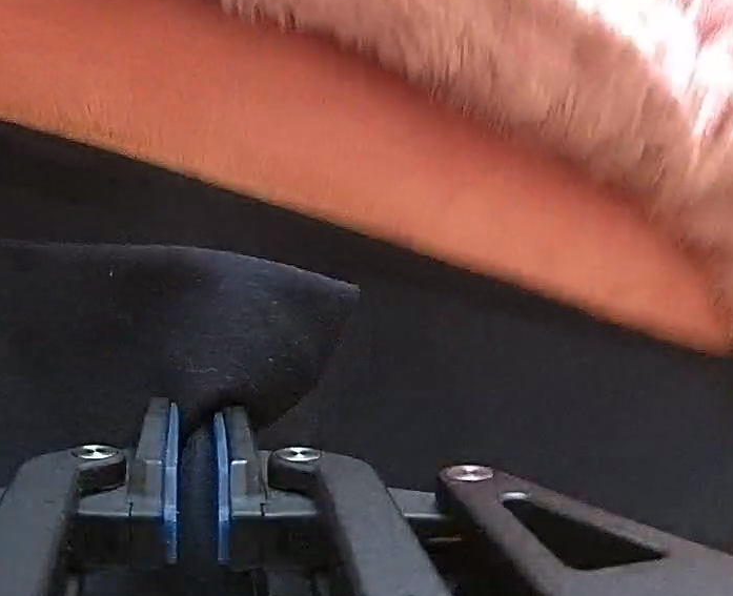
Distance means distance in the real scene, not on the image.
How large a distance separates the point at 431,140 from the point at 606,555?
0.294m

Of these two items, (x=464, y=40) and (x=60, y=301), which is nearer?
(x=60, y=301)

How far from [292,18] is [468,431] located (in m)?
0.173

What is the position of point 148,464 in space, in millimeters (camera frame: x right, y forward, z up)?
(-30, 106, -24)

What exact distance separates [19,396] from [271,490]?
0.072 m

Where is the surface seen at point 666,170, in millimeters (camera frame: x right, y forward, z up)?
(194, 469, 76)

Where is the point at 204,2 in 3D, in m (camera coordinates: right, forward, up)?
(-0.059, 0.278, 0.112)

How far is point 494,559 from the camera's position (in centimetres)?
8.3

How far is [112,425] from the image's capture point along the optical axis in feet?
0.517

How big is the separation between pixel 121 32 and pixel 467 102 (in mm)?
174

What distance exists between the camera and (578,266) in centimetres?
44.3

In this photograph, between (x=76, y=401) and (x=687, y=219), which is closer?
(x=76, y=401)

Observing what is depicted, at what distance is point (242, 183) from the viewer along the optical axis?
0.280m

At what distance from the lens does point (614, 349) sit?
15.48 inches

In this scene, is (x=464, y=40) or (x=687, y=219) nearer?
(x=464, y=40)

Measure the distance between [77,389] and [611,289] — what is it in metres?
0.376

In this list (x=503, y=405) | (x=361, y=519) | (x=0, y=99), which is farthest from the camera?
(x=503, y=405)

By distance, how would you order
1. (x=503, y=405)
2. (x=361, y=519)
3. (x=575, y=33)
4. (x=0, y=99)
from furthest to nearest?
1. (x=575, y=33)
2. (x=503, y=405)
3. (x=0, y=99)
4. (x=361, y=519)

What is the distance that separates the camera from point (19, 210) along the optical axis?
0.623ft

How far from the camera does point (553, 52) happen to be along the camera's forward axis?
0.365 metres

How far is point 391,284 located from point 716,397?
0.959 ft

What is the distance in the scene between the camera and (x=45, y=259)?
157 millimetres

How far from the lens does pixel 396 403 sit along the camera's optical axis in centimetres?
26.3
